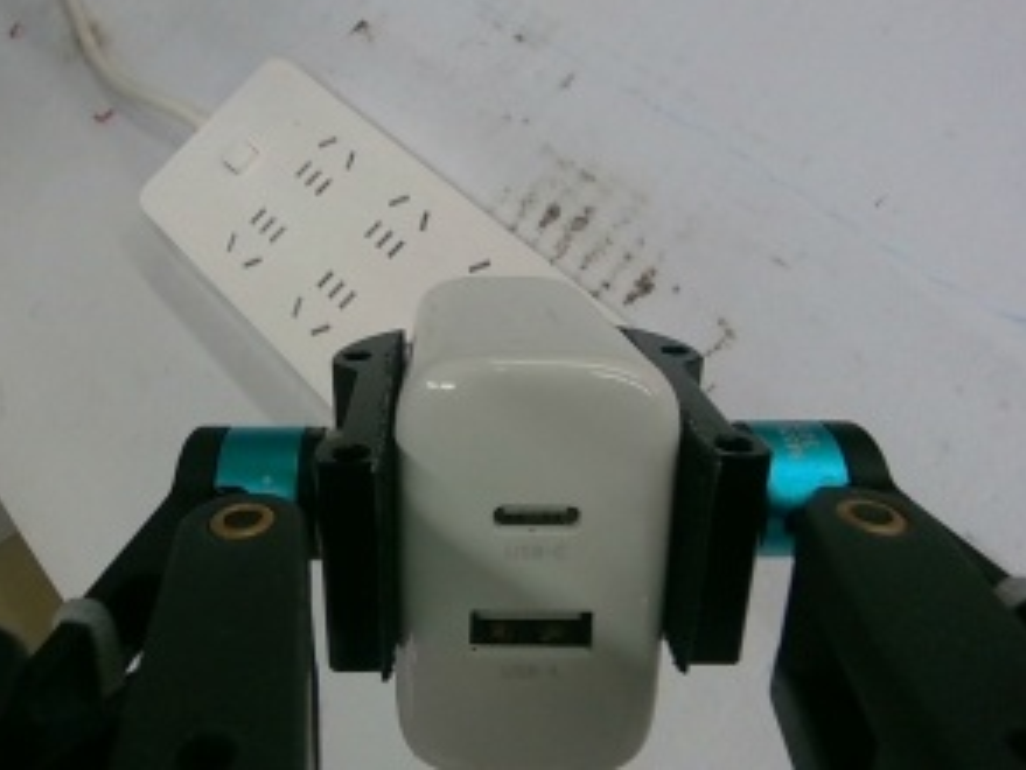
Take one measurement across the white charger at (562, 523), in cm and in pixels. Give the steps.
Actual size ~ 2.9 cm
Edges: (400, 523), (667, 523)
Apparent size = 667 - 400 = 267 px
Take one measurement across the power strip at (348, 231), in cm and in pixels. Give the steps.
Actual size ~ 8.6 cm
Edges: (252, 328), (418, 162)
Apparent size = sqrt((418 - 252)**2 + (328 - 162)**2) = 235 px
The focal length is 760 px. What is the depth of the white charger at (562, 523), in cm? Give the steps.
Distance from the camera = focal length * actual size / apparent size = 760 * 2.9 / 267 = 8.3 cm
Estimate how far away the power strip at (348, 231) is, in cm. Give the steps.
Distance from the camera = focal length * actual size / apparent size = 760 * 8.6 / 235 = 27.8 cm
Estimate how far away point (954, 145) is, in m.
0.26
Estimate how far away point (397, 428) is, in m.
0.08
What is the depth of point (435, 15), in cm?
33.6
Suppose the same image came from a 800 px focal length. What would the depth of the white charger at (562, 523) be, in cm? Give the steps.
Distance from the camera = focal length * actual size / apparent size = 800 * 2.9 / 267 = 8.7 cm
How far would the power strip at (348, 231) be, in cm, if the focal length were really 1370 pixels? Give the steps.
Distance from the camera = focal length * actual size / apparent size = 1370 * 8.6 / 235 = 50.1 cm
